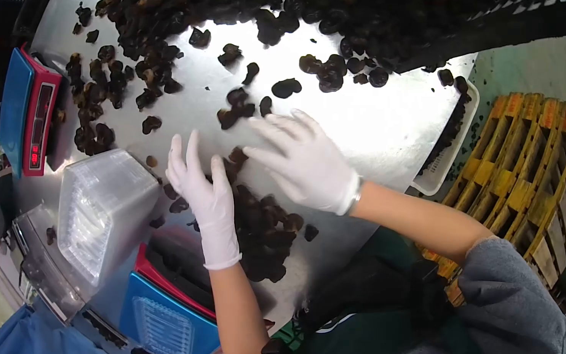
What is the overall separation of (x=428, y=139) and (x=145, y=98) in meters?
0.507

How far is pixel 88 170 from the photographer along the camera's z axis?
0.266 meters

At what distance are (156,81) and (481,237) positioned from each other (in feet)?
1.818

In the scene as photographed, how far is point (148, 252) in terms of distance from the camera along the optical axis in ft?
1.383

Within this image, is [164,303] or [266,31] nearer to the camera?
[266,31]

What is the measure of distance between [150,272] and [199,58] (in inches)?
15.65

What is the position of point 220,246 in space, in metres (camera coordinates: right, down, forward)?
(-0.085, 0.095, 0.304)

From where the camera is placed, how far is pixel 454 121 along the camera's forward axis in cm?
83.8

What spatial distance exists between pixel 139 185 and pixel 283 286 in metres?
0.335

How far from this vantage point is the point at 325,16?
28.8 centimetres

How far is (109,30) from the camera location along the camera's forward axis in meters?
0.317

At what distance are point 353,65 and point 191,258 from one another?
1.520 ft

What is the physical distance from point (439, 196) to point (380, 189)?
1.330 meters

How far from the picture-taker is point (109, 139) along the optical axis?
374 mm

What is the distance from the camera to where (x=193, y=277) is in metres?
0.415

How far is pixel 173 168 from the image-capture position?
31.5 centimetres

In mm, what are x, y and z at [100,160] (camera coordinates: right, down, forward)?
(-295, -24, 294)

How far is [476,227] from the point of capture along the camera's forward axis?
9.48 inches

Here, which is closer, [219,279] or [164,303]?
[219,279]

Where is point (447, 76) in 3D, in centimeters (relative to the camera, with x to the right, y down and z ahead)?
(29.6, -17.6, 31.2)
